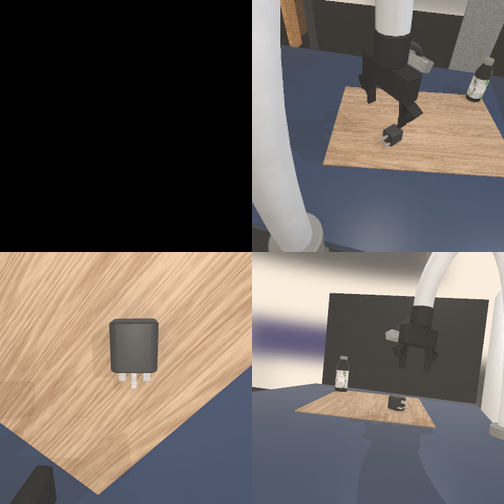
> Please tell me the depth of the point at (229, 355) as seen from the camera. Roughly is fine. Answer in a sentence.
Its depth is about 21 cm.
> From the camera, how far is the point at (118, 327)? Roughly is fine. Tell me briefly.
Looks like 16 cm.
> Estimate how far from the lens the plug seen at (134, 348) is. Roughly is fine. Tell me briefly.
Around 17 cm.
> I need to know: is the point at (114, 283) nearer the camera than the point at (87, 404) is? True or false?
True
> Figure out the depth difference between the point at (183, 443) and the closer point at (149, 256)
Roughly is fine. Answer in a sentence.
Depth difference is 6 cm.
> How far does the camera sit from the point at (89, 427)? Roughly is fine. Answer in a sentence.
That's 24 cm.
> Quick check: how far is the point at (149, 256) from the plug seen at (134, 348)? Roughly is fine. Tell me briefly.
About 8 cm, straight-line.
